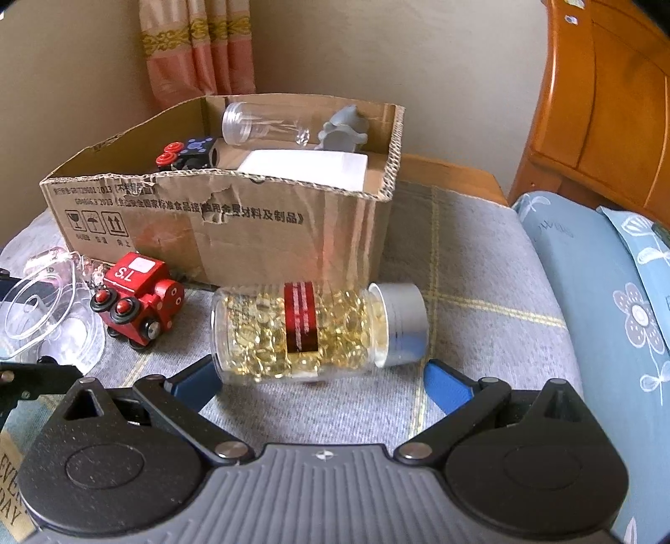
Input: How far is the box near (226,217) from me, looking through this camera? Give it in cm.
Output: about 14.4 cm
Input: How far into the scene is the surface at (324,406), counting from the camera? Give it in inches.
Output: about 5.5 in
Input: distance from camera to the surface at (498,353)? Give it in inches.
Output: about 6.4 in
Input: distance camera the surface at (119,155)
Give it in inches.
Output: about 9.0 in
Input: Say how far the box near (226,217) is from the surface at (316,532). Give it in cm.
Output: about 13.7 cm
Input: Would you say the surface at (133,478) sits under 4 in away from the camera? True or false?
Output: true
